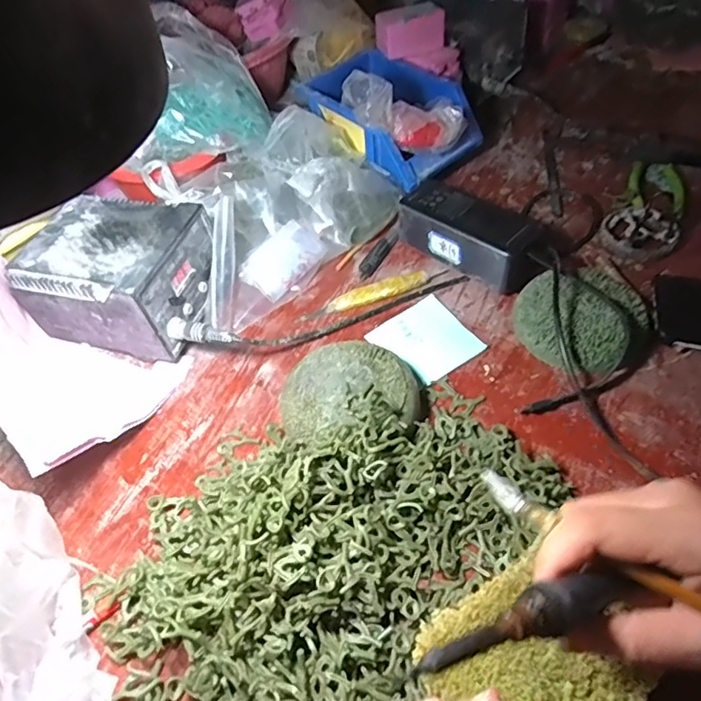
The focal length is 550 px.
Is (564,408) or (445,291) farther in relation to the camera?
(445,291)

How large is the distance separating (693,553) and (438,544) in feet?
0.554

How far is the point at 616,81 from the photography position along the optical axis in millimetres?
750

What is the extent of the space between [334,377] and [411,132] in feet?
0.956

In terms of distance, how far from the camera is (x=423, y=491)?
37.3 cm

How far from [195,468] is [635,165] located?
559 millimetres

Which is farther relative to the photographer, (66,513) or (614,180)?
(614,180)

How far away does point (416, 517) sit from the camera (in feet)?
1.227

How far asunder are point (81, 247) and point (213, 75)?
222 mm

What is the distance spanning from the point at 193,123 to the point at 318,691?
1.629 ft

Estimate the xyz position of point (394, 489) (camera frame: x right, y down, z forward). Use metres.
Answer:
(0.031, 0.097, 0.382)

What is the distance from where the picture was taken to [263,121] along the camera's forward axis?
598 mm

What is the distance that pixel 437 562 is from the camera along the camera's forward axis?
0.359m

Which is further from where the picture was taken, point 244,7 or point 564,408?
point 244,7

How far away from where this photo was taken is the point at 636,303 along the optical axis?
0.473 m

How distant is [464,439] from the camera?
416mm

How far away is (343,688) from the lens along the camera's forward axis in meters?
0.308

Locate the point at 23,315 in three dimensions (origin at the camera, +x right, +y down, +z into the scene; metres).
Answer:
(-0.291, -0.031, 0.493)

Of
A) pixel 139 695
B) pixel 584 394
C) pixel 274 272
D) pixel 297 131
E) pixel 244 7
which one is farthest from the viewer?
pixel 244 7

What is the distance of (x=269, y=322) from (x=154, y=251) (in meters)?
0.119

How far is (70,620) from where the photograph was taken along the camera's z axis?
0.352 meters

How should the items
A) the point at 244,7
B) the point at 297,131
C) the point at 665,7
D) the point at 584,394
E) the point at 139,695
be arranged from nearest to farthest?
the point at 139,695, the point at 584,394, the point at 297,131, the point at 244,7, the point at 665,7

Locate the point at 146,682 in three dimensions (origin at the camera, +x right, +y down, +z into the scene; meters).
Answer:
(-0.124, 0.203, 0.334)
